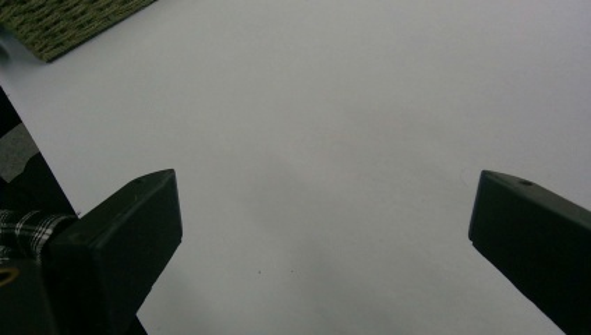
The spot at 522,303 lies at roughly 15.1 cm from the camera.
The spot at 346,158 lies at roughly 21.2 cm from the camera.
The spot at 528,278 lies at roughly 7.5 cm from the camera.
